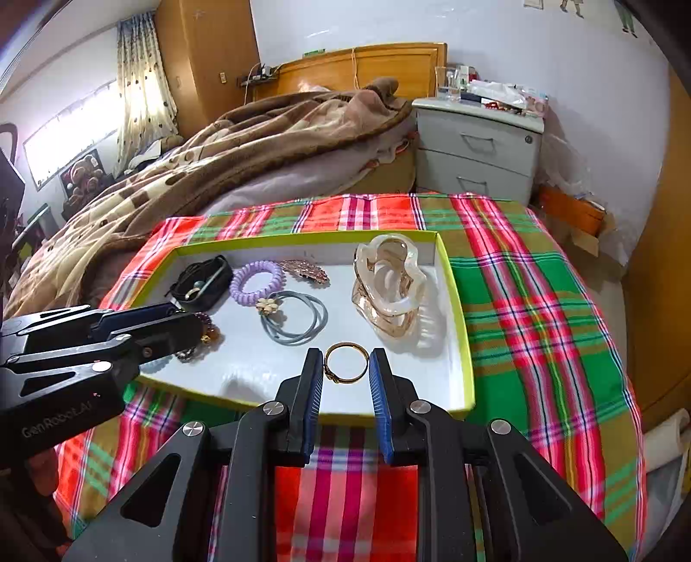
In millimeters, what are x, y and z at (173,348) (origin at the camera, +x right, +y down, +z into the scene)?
(-85, 29, 112)

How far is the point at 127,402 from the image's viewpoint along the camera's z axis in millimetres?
156

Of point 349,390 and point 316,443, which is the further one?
point 349,390

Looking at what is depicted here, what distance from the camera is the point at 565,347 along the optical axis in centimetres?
14.9

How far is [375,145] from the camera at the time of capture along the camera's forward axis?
655 millimetres

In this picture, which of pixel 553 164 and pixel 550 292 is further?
pixel 553 164

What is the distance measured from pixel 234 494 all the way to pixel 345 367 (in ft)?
0.423

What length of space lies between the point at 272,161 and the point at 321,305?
437 mm

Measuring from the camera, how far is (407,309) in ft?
0.496

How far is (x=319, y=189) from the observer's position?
58.4 cm

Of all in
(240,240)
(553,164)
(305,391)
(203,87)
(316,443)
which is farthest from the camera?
(203,87)

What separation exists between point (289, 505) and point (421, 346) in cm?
13.3

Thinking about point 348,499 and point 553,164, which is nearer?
point 348,499

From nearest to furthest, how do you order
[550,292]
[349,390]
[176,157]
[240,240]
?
1. [349,390]
2. [550,292]
3. [240,240]
4. [176,157]

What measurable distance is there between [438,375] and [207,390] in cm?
16.0

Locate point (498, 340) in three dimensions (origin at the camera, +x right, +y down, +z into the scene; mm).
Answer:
(112, 36, 167)

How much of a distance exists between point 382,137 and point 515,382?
2.387ft

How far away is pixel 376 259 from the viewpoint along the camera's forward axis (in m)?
0.197

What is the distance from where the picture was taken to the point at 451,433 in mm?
65

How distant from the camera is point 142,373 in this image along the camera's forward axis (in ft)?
0.570

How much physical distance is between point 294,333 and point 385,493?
127 mm

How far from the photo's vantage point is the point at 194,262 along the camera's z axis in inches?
10.26

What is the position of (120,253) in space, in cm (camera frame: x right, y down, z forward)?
(-42.4, -6.9, 37.0)
